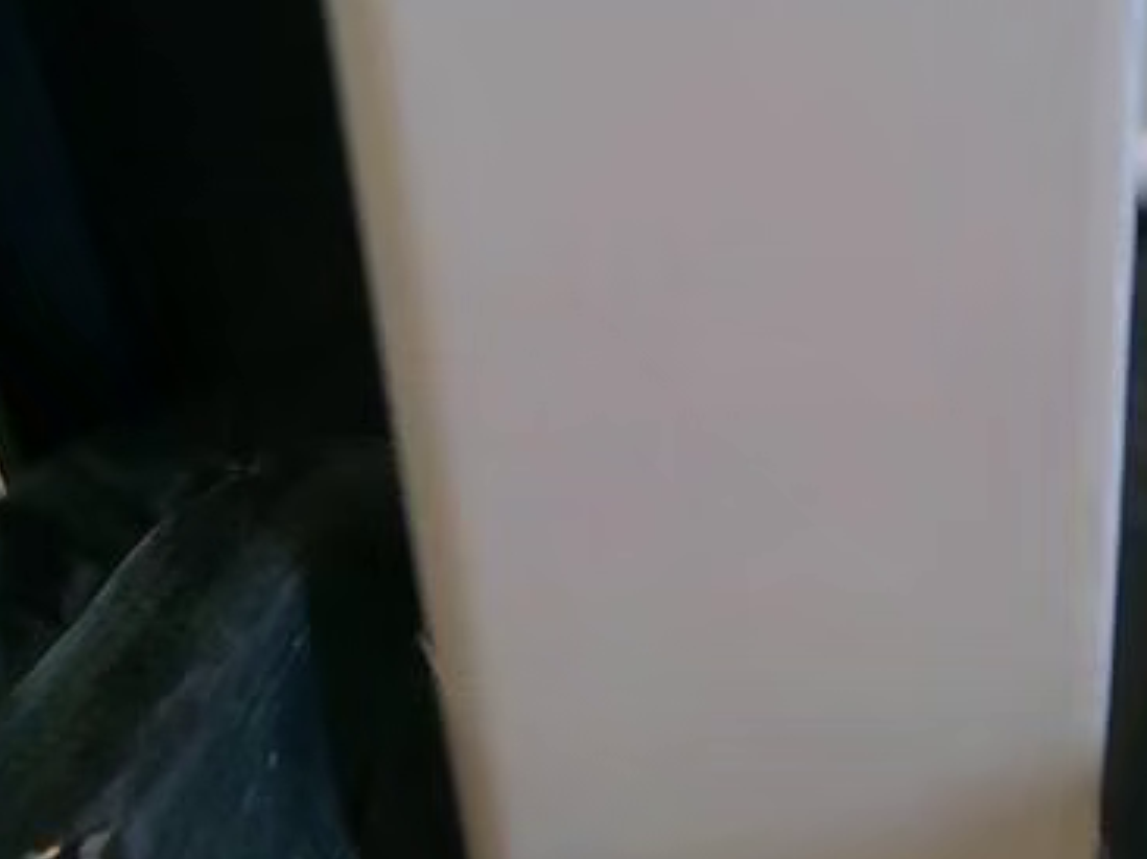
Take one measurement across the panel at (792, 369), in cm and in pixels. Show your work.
True size ≈ 3.9 cm
Opposite edges: (387, 369), (1123, 369)
Size in the image = 1123 - 387 = 736 px
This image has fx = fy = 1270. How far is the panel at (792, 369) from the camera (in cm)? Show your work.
Depth = focal length × true size / size in the image = 1270 × 3.9 / 736 = 6.7 cm
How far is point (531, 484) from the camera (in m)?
0.067
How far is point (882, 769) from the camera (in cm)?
7.3
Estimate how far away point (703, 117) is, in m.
0.063
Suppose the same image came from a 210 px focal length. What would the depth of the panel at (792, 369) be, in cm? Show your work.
Depth = focal length × true size / size in the image = 210 × 3.9 / 736 = 1.1 cm
